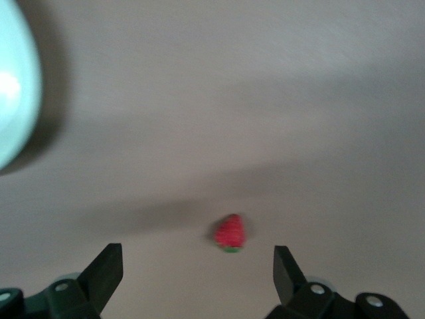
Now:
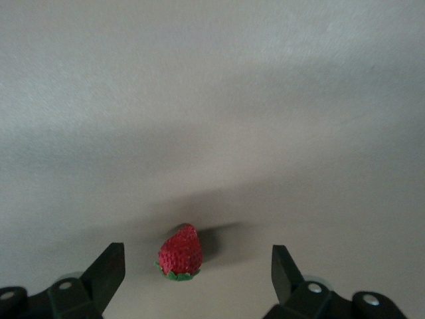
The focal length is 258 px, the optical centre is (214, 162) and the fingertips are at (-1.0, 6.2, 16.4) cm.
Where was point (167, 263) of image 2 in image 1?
[222, 240]
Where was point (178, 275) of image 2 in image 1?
[229, 248]
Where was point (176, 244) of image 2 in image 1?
[229, 228]
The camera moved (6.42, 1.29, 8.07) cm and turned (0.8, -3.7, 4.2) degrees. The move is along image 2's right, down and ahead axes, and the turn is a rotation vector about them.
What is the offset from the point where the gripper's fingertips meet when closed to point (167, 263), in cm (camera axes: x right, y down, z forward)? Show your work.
In image 1: (222, 240)
Lens distortion: small
Without the rotation = (222, 240) rotated by (-0.8, 3.7, -4.2) degrees = (245, 243)
Parallax in x = 245 - 167 = 78 px
Pixels from centre = 245 - 214 = 31 px
Depth = (focal length * move right - pixels from centre * move ahead) / parallax = (258 * 6.42 - 31 * 8.07) / 78 = (1656.36 - 250.17) / 78 = 1406.19 / 78 = 18.0 cm
Right of the camera = (x - centre x) * depth / focal length = (167 - 214) * 18.0 / 258 = -3.3 cm
Down from the camera = (y - centre y) * depth / focal length = (263 - 162) * 18.0 / 258 = 7.0 cm
Offset = (right, down, depth) - fingertips = (-3.3, 7.0, 18.0) - (-1.0, 6.2, 16.4) = (-2.3, 0.8, 1.6) cm
Is that point where the fingertips would close? no
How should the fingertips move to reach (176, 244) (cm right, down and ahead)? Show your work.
In image 1: (229, 228)
Lens distortion: small
Without the rotation = (229, 228) rotated by (-0.8, 3.7, -4.2) degrees = (251, 230)
Parallax in x = 251 - 176 = 75 px
Pixels from centre = 251 - 214 = 37 px
Depth = (focal length * move right - pixels from centre * move ahead) / parallax = (258 * 6.42 - 37 * 8.07) / 75 = (1656.36 - 298.59) / 75 = 1357.77 / 75 = 18.1 cm
Right of the camera = (x - centre x) * depth / focal length = (176 - 214) * 18.1 / 258 = -2.7 cm
Down from the camera = (y - centre y) * depth / focal length = (244 - 162) * 18.1 / 258 = 5.8 cm
Offset = (right, down, depth) - fingertips = (-2.7, 5.8, 18.1) - (-1.0, 6.2, 16.4) = (-1.7, -0.4, 1.7) cm
Is that point where the fingertips would close? no
